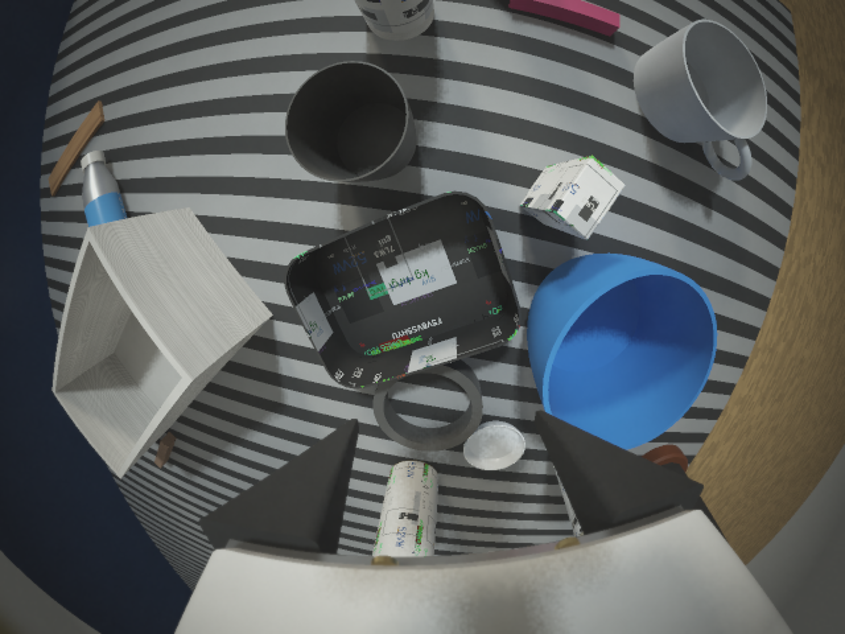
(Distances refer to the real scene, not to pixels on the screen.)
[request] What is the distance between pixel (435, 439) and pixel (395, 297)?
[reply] 5.3 in
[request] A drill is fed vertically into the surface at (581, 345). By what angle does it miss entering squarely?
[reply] 0°
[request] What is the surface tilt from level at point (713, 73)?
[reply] 89°
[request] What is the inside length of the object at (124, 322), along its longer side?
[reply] 9.8 in
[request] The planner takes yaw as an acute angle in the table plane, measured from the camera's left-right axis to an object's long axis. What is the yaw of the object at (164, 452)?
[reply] 48°
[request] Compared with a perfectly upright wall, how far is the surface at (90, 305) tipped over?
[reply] 0°
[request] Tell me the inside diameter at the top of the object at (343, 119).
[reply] 2.6 in
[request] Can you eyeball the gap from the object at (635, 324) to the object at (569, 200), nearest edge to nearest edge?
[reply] 0.9 in
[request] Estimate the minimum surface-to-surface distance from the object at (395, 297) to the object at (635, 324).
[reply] 0.4 in
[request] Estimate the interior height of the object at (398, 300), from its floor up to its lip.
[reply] 2.0 in
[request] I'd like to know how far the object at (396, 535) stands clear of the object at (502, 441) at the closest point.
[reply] 1.6 in
